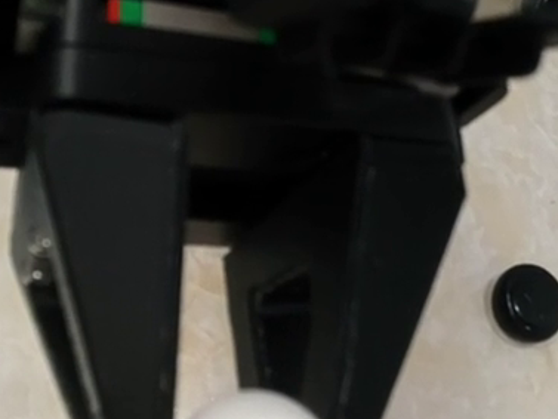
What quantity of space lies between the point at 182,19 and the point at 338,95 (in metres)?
0.027

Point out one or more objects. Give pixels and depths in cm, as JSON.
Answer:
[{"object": "black disc", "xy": [530, 302], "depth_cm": 45.0}]

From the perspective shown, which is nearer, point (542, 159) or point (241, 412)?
point (241, 412)

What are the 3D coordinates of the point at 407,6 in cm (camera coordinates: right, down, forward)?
(1.2, -1.9, 7.0)

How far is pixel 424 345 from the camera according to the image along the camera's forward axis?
430 millimetres

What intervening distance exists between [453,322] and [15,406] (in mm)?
251

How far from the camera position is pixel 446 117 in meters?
0.126

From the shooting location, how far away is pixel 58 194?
0.317ft

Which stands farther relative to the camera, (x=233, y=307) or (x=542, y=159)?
(x=542, y=159)

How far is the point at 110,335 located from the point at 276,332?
0.055 m

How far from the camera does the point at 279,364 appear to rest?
14.7cm

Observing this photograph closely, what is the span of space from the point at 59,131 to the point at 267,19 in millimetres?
34

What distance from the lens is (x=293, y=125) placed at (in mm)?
113

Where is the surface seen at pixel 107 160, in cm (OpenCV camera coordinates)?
(-2.3, -0.6, 9.9)

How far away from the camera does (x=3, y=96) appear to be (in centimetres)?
11.5

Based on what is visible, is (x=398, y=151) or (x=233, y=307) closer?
(x=398, y=151)

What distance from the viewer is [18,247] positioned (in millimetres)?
135

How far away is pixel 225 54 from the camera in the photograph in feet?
0.361
